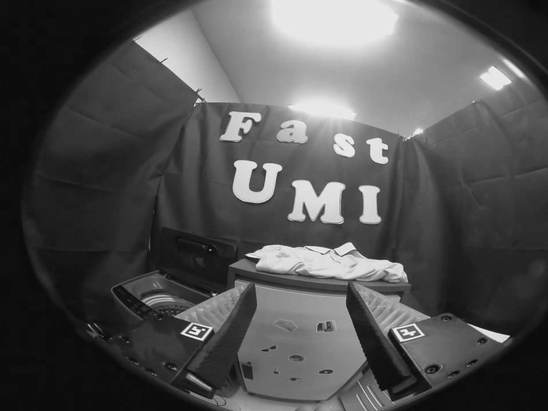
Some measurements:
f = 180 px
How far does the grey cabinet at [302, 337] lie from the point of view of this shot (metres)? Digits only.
0.284

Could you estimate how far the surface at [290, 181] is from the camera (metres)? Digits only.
1.182

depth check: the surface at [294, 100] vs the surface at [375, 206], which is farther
surface at [294, 100]

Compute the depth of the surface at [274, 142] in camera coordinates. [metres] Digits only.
1.218

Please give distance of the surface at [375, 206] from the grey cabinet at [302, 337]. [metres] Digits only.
1.057

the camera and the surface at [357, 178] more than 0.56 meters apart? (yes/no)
yes

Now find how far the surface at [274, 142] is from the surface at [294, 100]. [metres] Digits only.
1.570

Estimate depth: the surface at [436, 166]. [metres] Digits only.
0.774

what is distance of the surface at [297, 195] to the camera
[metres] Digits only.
1.161

